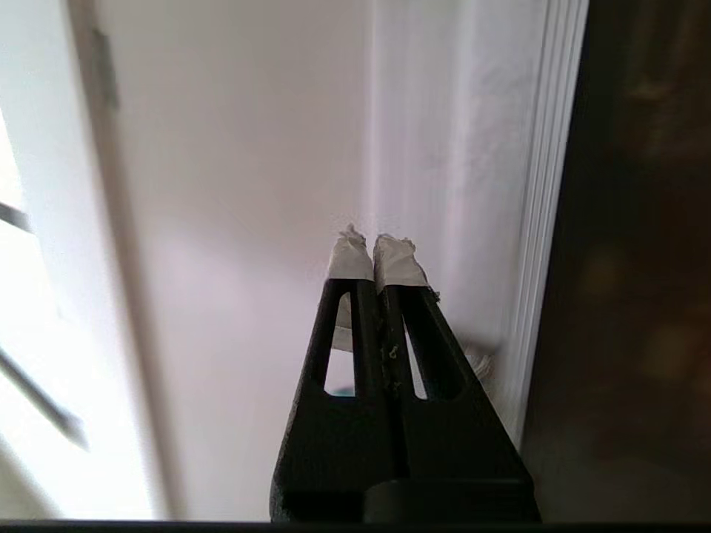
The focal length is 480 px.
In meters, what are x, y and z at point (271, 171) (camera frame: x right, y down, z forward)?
(-0.090, -0.102, 0.508)

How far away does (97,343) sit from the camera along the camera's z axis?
0.884 m

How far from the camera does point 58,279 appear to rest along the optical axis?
0.889m

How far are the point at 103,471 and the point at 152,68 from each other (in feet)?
3.244

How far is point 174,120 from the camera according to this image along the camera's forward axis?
1.862 feet

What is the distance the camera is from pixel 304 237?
51.1 cm

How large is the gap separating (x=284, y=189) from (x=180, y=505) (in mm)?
747

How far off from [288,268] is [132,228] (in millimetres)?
307

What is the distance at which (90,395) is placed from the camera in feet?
3.244

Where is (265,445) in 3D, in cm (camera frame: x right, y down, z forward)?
(-13.2, 26.1, 69.0)

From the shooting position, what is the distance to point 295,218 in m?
0.509

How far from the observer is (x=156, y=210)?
0.648 meters

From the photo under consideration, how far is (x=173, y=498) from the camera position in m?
0.932

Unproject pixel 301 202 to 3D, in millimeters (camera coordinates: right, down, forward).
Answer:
(-57, -68, 505)

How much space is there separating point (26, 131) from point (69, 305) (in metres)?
0.330

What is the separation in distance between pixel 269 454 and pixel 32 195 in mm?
624

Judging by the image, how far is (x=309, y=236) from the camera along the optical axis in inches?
19.93
